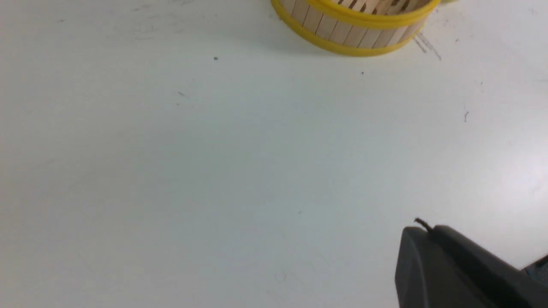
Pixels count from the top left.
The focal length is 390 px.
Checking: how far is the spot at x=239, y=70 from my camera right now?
I'd estimate 44.2 cm.
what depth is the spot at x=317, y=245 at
It's roughly 37.7 cm from the lens.
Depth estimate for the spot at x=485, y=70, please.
Somewhere near 51.3 cm.
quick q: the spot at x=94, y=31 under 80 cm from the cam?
yes
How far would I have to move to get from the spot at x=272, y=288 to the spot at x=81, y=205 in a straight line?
18.9 cm or so.
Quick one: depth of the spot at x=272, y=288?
Estimated at 35.4 cm.
